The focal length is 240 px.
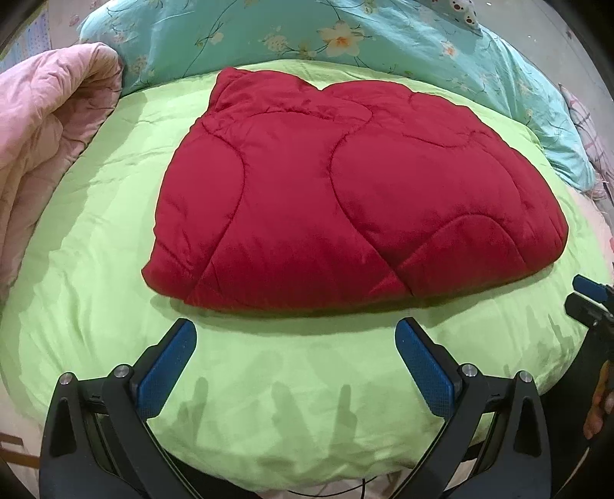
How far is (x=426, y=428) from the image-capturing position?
5.20 inches

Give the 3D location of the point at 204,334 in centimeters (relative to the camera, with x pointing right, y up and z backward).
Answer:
(-7.4, -6.6, -17.3)

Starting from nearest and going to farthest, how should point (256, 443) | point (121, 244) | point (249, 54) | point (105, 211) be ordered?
point (256, 443) < point (121, 244) < point (105, 211) < point (249, 54)

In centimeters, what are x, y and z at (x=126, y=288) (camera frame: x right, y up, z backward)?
(-16.5, -3.5, -18.6)

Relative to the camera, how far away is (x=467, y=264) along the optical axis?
150 mm

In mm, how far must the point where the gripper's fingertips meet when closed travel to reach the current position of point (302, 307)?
31

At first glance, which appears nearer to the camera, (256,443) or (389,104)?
(256,443)

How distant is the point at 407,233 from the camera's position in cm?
14.2

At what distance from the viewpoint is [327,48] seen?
40.2 cm

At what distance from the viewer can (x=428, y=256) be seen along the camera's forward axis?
14.6cm

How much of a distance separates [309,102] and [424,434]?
33.4 cm

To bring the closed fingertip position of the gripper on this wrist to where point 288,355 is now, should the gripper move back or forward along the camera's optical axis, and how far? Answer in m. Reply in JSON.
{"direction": "forward", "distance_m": 0.039}

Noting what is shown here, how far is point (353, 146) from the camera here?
16.2cm

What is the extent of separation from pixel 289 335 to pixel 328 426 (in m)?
0.08

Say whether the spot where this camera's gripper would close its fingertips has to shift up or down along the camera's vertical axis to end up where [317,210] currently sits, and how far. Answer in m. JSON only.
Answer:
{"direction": "up", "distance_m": 0.061}

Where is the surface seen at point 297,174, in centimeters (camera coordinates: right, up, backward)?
(0.1, 5.1, -15.2)

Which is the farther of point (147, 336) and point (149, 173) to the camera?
point (149, 173)

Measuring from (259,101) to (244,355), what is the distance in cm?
24.3

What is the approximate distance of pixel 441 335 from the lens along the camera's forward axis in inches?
6.72

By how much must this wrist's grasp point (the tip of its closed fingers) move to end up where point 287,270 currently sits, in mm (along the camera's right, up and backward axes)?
(-5, 23, -14)

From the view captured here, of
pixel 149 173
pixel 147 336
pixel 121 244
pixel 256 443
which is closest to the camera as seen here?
pixel 256 443

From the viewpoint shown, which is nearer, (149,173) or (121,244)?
(121,244)

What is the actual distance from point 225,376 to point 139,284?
0.394ft

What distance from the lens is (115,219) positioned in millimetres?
235

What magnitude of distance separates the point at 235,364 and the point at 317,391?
0.07 metres

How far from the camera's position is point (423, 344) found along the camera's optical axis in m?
0.08

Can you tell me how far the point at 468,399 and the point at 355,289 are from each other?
10.8cm
